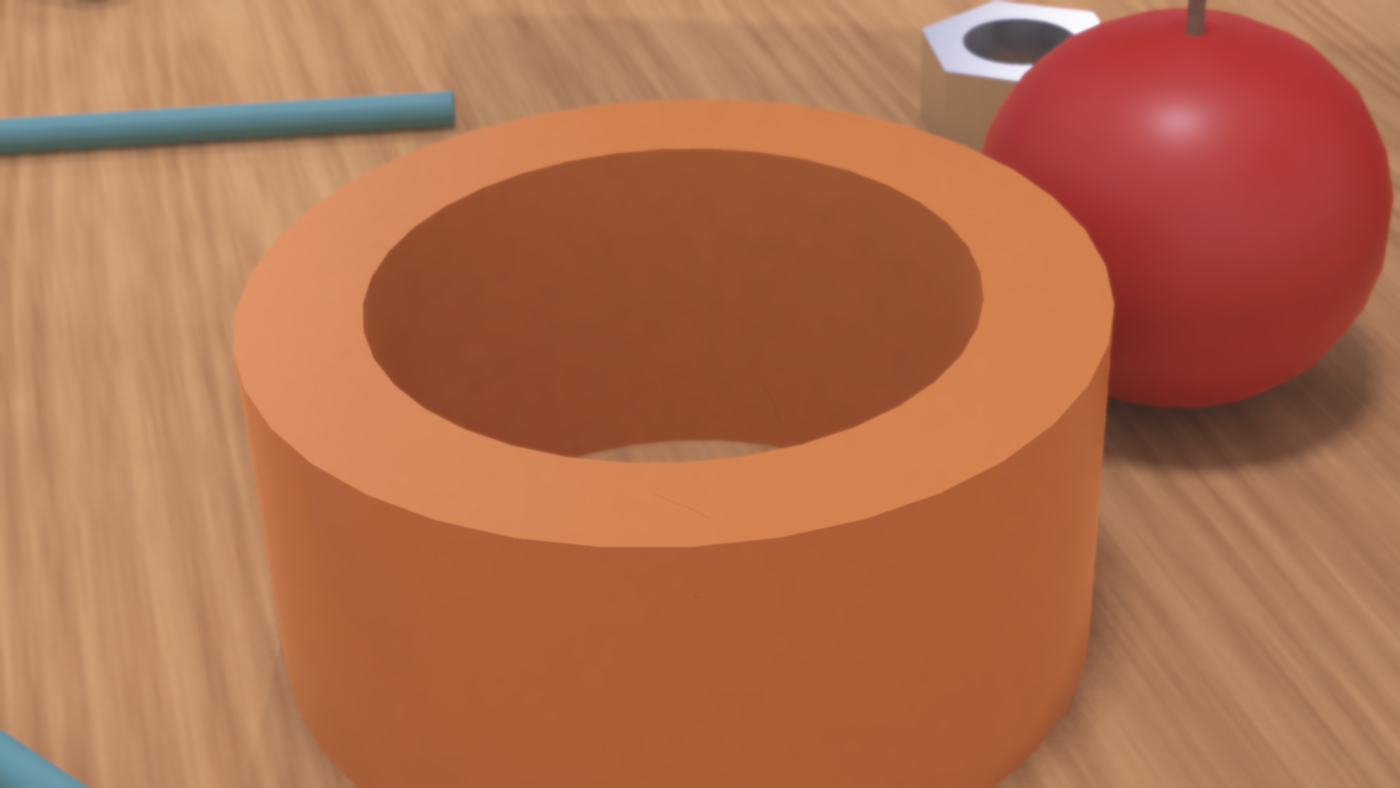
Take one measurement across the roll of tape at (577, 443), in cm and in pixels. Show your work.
Physical size ≈ 10.0 cm
Edges: (249, 443), (1103, 443)
Apparent size = 1103 - 249 = 854 px
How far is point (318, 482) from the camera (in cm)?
25.5
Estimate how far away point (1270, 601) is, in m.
0.306
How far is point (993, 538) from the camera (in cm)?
25.5
